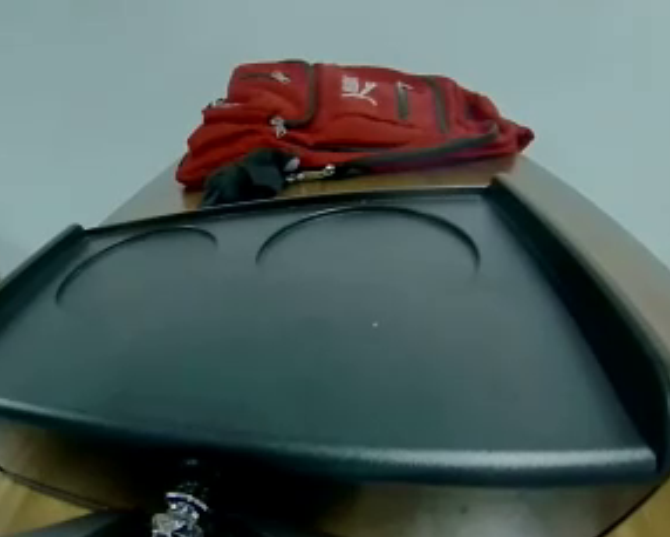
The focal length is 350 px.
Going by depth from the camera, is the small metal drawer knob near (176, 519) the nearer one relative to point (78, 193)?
Yes.

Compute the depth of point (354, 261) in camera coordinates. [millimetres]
145 millimetres.

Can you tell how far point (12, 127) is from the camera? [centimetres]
71.3 centimetres.

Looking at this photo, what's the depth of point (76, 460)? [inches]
3.3 inches.

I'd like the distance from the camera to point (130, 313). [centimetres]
11.7 centimetres.

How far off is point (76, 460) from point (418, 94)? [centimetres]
60.2 centimetres.

